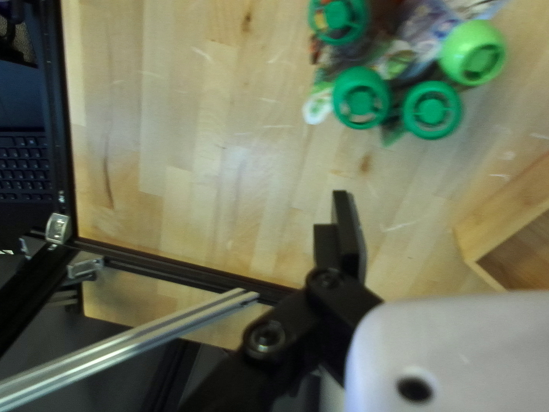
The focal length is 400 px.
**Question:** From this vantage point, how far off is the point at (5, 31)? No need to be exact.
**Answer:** approx. 63 centimeters

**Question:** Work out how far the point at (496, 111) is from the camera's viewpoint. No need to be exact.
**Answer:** approx. 35 centimeters

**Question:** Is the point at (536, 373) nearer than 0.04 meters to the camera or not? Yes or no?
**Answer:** no

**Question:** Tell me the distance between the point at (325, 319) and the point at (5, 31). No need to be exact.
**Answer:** approx. 73 centimeters

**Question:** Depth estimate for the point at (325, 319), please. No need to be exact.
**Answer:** approx. 11 centimeters

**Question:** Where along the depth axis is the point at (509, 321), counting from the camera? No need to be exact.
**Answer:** approx. 8 centimeters

